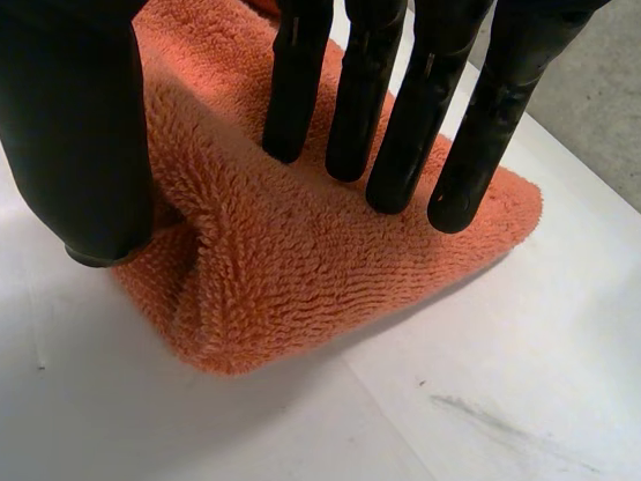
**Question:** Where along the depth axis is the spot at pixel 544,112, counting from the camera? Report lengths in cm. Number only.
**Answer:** 58.5

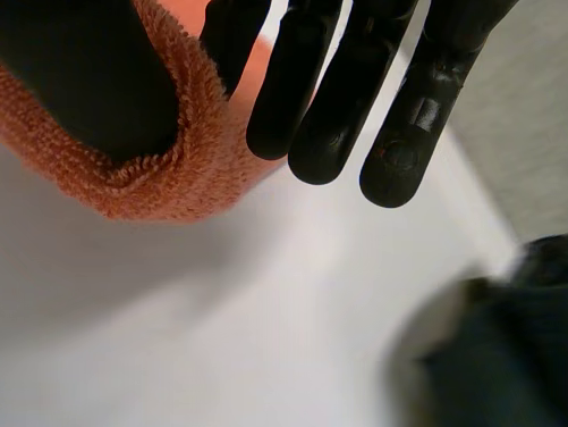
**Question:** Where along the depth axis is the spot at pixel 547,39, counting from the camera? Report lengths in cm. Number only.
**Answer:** 54.0

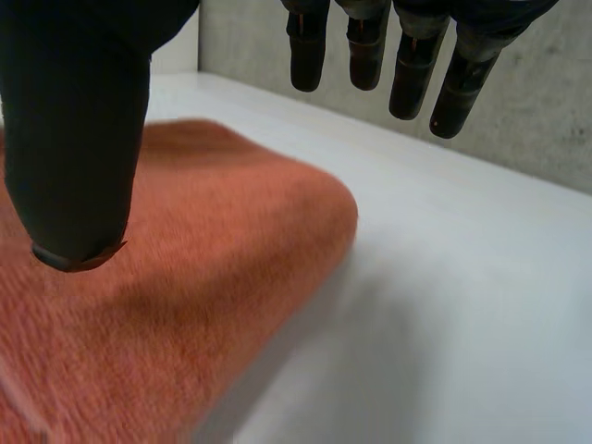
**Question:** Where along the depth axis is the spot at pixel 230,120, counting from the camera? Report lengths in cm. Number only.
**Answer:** 55.1

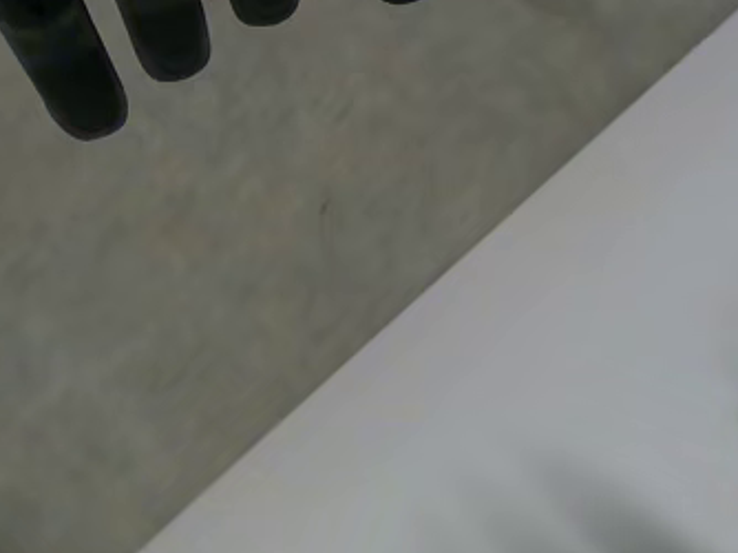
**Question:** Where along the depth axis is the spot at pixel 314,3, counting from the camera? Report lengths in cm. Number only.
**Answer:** 63.4

